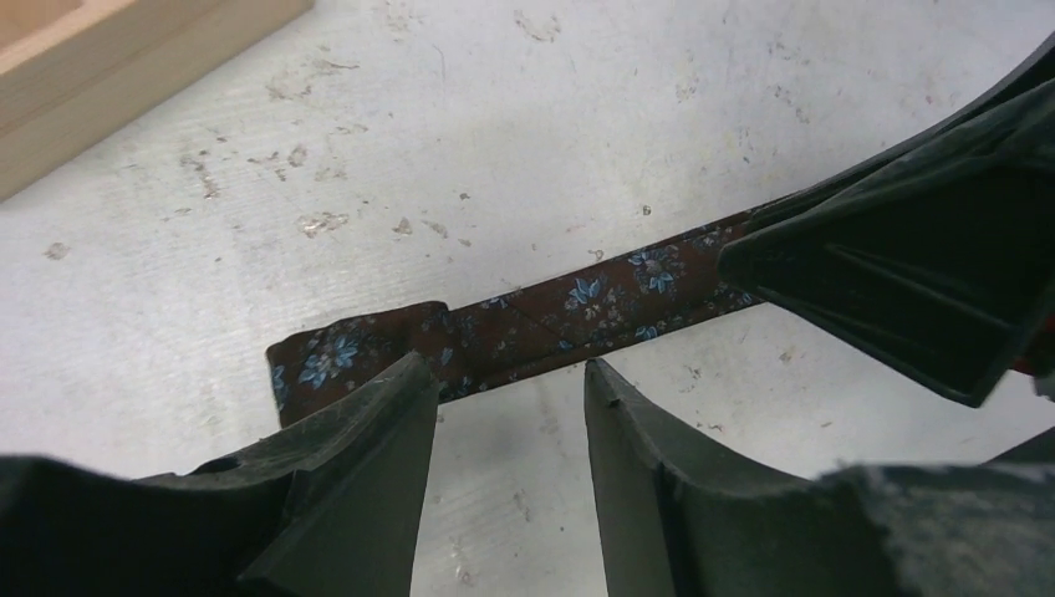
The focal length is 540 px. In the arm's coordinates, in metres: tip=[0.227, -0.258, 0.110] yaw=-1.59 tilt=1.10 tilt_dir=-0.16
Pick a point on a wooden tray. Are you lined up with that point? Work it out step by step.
Wooden tray: at (100, 56)
Going straight down, the gripper lands at: (465, 380)
Offset right in the image ≈ -0.137 m
Offset up in the image ≈ 0.109 m
Image right, in the arm's axes = (cos(yaw), sin(yaw)) = (cos(-1.59), sin(-1.59)) = (-0.019, -1.000)
Image up, in the arm's axes = (-sin(yaw), cos(yaw)) = (1.000, -0.019)
Move = offset right · image right + offset up · image up = -0.137 · (-0.019, -1.000) + 0.109 · (1.000, -0.019) = (0.112, 0.135) m
Target = tip + move = (0.227, -0.258) + (0.112, 0.135) = (0.339, -0.123) m
Length of the move = √(0.112² + 0.135²) = 0.175 m
Lined up (within 0.02 m)? 0.175 ≥ 0.02, so no
